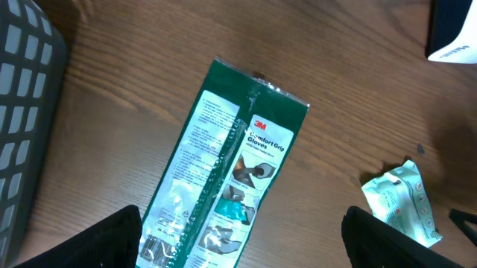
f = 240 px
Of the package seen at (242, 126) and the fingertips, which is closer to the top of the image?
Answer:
the package seen at (242, 126)
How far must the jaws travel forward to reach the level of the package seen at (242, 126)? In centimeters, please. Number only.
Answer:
20.9
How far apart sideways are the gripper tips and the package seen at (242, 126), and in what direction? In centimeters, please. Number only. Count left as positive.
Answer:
-0.3
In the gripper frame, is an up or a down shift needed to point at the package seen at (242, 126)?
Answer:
down
